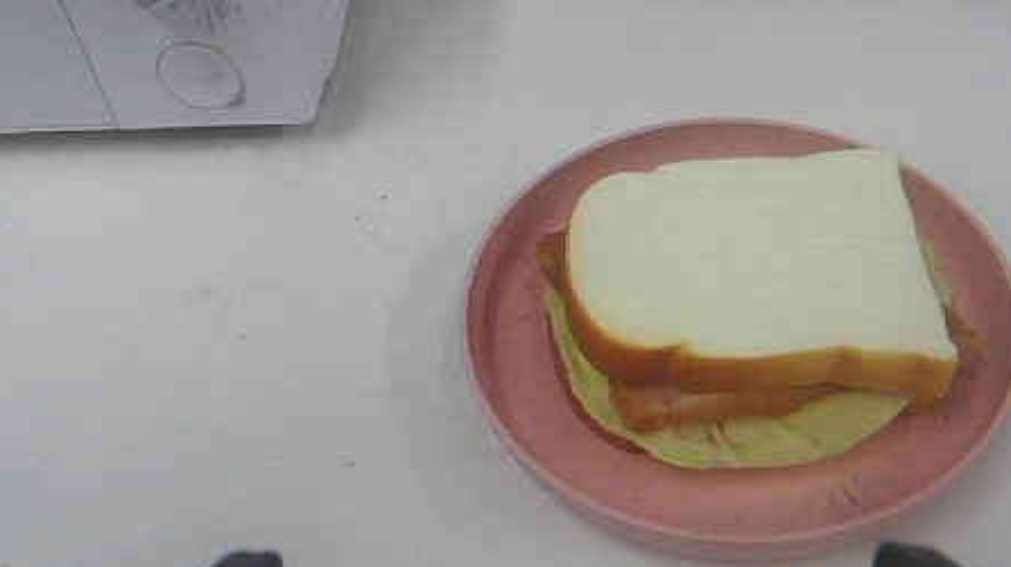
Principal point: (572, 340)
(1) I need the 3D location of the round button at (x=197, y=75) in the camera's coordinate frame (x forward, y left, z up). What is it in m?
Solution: [0.502, 0.165, 0.117]
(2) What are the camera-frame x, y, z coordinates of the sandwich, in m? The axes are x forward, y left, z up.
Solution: [0.391, -0.061, 0.008]
